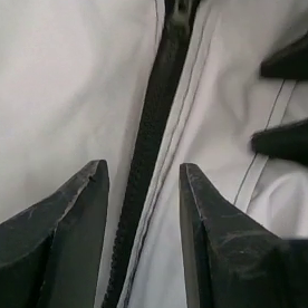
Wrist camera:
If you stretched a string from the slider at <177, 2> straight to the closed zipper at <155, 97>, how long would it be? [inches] I'd say 2 in.
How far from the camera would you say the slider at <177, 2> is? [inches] 8 in, roughly.
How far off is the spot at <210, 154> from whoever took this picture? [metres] The spot at <210, 154> sits about 0.21 m away.
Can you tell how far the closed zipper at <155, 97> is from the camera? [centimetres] Approximately 20 cm.
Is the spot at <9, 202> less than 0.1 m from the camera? No
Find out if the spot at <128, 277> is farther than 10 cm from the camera Yes
